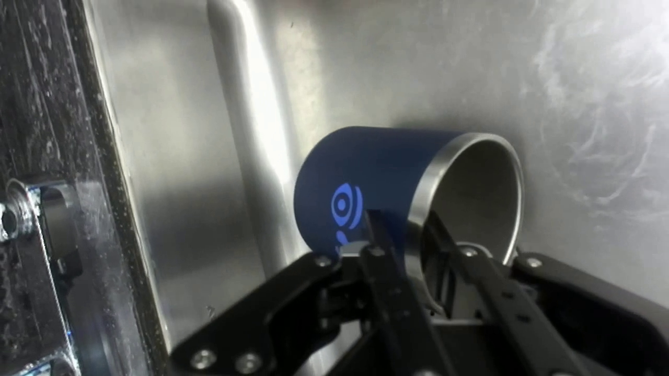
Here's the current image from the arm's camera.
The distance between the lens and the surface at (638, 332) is 3.7 inches.
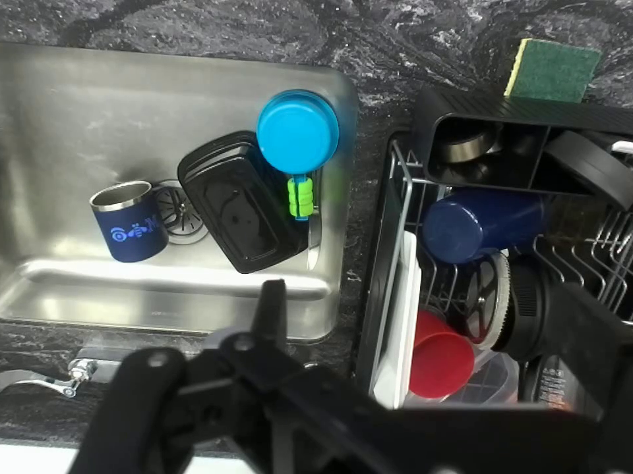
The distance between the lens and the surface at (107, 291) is 31.2 inches.
